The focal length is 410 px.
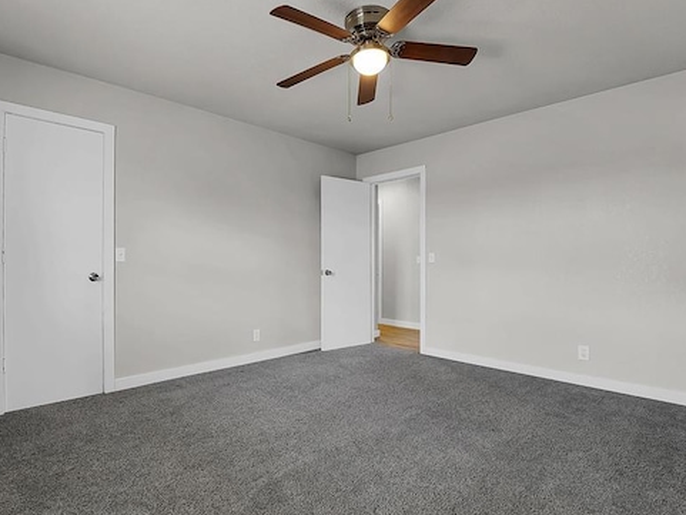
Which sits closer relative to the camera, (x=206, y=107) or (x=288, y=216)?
(x=206, y=107)

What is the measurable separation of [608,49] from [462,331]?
272 centimetres

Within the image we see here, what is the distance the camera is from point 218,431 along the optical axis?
8.21 feet

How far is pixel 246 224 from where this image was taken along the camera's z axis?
4.18 meters

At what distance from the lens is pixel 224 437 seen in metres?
2.42

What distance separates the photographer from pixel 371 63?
228cm

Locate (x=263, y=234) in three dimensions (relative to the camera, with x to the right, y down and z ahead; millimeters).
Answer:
(-859, -243, 4343)

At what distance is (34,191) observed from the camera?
9.30 ft

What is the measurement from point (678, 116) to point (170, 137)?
4.05m

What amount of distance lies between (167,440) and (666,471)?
2.67 m

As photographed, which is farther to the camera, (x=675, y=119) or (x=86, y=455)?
(x=675, y=119)

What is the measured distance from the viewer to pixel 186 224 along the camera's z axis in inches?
146

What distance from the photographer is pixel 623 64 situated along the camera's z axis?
300cm

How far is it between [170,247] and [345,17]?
7.81ft

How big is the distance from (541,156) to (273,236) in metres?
2.74

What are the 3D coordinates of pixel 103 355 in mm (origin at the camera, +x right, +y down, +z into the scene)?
(-1901, 778, 3175)

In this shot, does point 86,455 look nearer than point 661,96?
Yes

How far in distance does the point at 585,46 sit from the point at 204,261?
340 cm

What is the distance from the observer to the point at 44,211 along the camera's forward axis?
287 centimetres

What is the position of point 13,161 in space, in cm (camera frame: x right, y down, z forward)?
(-228, -66, 275)

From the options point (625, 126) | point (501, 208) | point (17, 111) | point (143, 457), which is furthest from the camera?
point (501, 208)

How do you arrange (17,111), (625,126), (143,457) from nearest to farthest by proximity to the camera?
(143,457) < (17,111) < (625,126)

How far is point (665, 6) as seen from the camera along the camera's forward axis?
2.32 metres
